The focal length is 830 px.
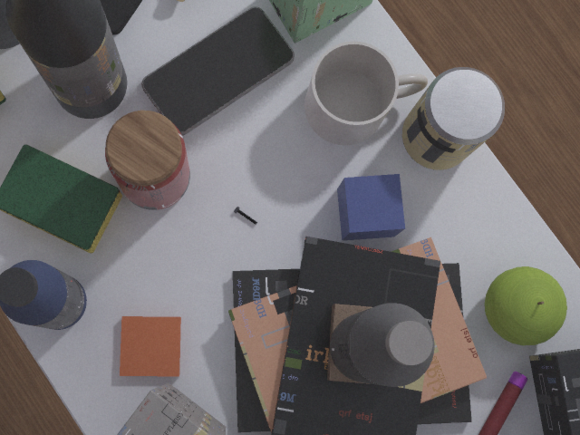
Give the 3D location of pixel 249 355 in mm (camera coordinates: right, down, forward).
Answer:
(-38, 131, 782)

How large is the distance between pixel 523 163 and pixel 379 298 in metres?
1.09

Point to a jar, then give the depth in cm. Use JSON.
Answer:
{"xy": [148, 159], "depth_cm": 71.8}

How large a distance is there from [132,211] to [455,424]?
0.38 metres

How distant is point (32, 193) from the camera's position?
793mm

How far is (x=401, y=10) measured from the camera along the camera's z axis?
5.986 feet

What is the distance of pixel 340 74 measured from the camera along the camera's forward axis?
86.7 cm

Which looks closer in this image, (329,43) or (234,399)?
(234,399)

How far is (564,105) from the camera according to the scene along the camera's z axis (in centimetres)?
181.4

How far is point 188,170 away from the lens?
795 mm

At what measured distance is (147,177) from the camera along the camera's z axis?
71.5 cm

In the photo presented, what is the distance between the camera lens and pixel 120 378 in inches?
31.56

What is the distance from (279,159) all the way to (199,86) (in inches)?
4.39

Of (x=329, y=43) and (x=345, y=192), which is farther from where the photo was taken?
(x=329, y=43)

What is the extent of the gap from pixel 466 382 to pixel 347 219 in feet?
0.63

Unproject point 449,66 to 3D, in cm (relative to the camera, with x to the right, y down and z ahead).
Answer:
(34.7, -32.8, 181.1)

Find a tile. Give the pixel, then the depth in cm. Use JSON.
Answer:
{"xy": [149, 346], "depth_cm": 79.9}

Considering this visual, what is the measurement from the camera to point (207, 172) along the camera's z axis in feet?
2.77

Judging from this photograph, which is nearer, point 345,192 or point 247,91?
point 345,192
